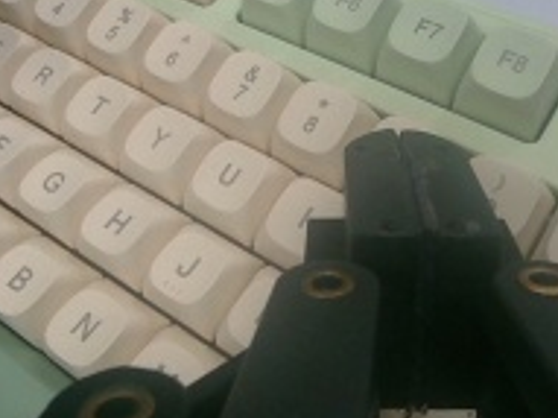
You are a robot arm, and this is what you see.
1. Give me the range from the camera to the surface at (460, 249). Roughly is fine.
0.07 metres or so.
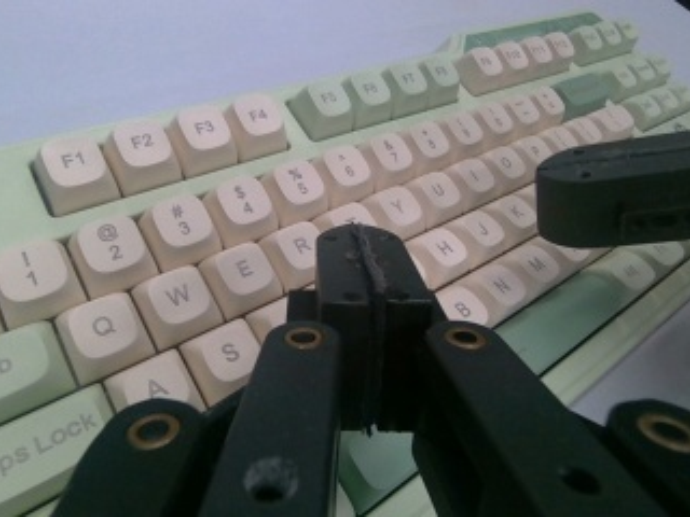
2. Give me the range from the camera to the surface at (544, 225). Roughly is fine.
0.14 metres or so.
